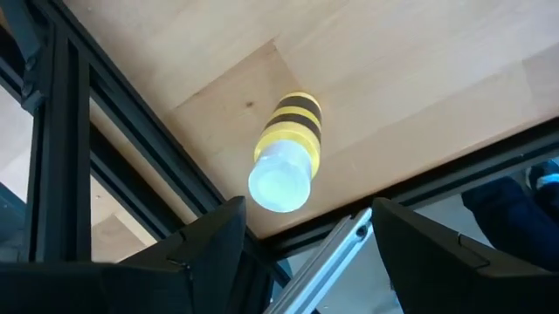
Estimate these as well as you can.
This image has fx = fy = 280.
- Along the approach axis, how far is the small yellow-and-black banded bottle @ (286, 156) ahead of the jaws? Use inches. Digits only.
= 0.7
